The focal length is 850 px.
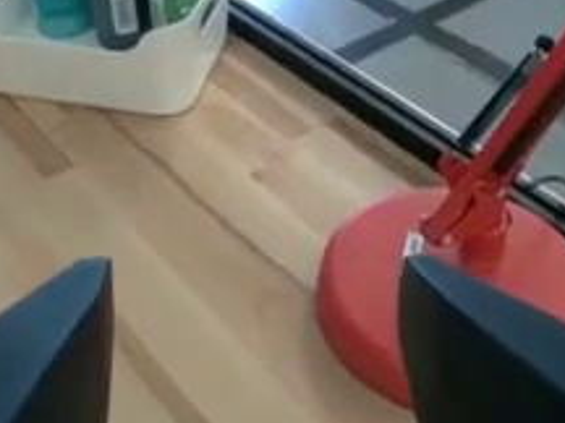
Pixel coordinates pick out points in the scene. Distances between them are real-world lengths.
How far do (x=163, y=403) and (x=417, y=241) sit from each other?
16.7cm

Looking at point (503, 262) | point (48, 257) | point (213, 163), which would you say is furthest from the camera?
point (213, 163)

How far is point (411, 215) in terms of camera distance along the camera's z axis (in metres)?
0.508

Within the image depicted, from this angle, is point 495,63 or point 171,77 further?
point 495,63

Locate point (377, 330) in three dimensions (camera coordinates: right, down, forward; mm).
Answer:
(47, 60, 449)

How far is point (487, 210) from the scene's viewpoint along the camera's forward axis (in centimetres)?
45.0

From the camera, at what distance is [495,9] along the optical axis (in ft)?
7.422

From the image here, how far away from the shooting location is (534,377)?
7.7cm

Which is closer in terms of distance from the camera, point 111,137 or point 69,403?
point 69,403

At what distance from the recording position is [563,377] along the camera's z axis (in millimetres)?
76

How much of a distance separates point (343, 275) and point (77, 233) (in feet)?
0.577

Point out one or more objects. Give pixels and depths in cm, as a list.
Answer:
- white tray [82,58]: 59.2 cm

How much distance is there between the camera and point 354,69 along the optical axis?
2.088ft

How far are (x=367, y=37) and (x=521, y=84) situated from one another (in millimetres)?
1808

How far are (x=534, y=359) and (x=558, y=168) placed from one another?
1.841m

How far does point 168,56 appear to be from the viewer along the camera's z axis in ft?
1.913

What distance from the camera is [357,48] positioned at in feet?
7.062

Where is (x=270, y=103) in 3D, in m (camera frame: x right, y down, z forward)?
(-0.010, -0.081, 0.629)
